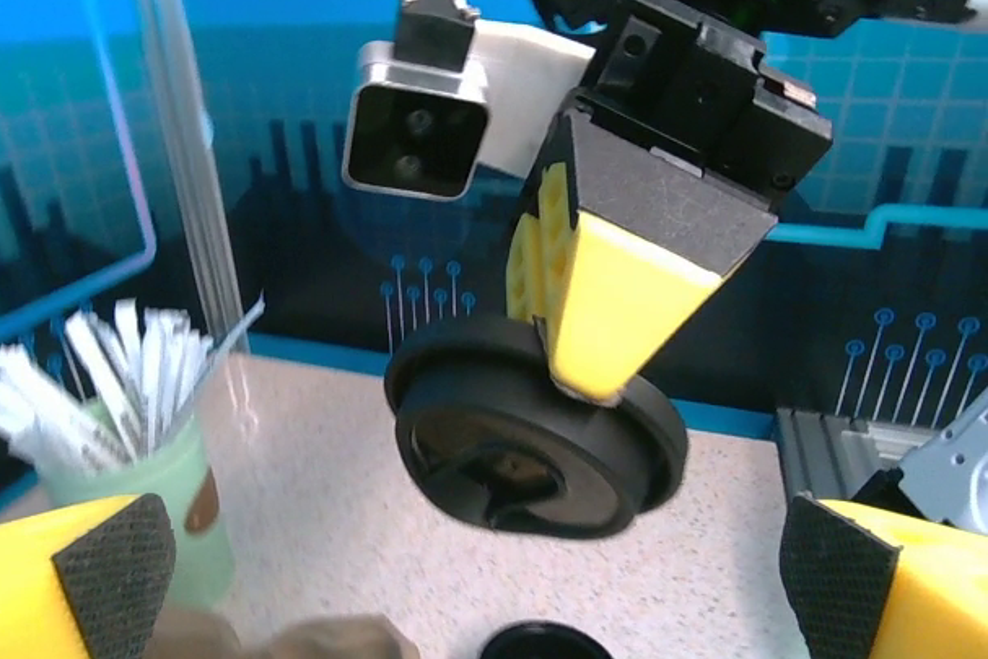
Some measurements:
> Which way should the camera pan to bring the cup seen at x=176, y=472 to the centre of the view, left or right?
left
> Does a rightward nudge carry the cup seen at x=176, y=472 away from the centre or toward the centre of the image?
toward the centre
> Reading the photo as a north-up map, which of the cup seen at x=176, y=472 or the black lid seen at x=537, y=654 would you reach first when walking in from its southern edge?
the black lid
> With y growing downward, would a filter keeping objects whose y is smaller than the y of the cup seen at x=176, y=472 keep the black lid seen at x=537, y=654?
no
